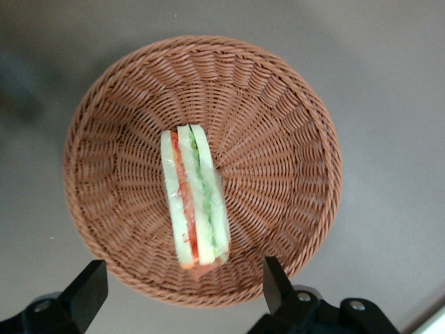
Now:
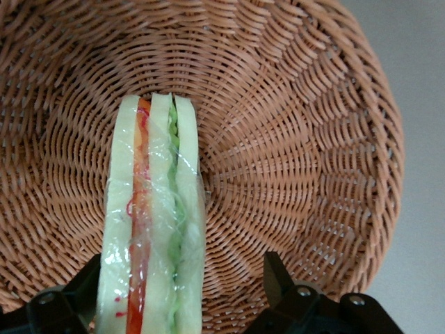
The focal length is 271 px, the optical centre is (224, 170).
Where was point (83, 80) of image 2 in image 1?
[133, 130]
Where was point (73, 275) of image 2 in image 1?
[153, 255]
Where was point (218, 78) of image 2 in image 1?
[214, 107]
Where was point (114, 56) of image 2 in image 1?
[149, 111]
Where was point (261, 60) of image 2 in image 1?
[237, 89]
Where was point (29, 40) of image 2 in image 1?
[104, 116]
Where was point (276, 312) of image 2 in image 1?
on the gripper
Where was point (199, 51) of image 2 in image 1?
[198, 94]
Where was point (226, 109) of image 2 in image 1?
[223, 124]
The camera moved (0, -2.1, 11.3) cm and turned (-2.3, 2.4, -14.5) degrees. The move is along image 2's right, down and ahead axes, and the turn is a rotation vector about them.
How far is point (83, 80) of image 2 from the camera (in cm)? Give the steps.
Match in image 1: (133, 130)
Lens distortion: small
Corrected for the turn = (133, 130) rotated by (2.3, -2.4, 14.5) degrees = (134, 95)
Parallax in x = 134 - 83 = 51 px
Pixels from centre = 134 - 224 = -90 px
Depth = (focal length × move right - pixels from centre × move ahead) / parallax = (271 × 0 - (-90) × 11.3) / 51 = (0 - (-1017)) / 51 = 1017 / 51 = 19.9 cm
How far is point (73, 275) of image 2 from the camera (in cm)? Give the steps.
Match in image 1: (153, 255)
Lens distortion: small
Corrected for the turn = (153, 255) rotated by (2.3, -2.4, 14.5) degrees = (124, 222)
Parallax in y = 222 - 275 = -53 px
Pixels from centre = 222 - 170 = 52 px
Depth = (focal length × move down - pixels from centre × move ahead) / parallax = (271 × (-2.1) - 52 × 11.3) / (-53) = (-569.1 - 587.6) / (-53) = -1156.7 / (-53) = 21.8 cm
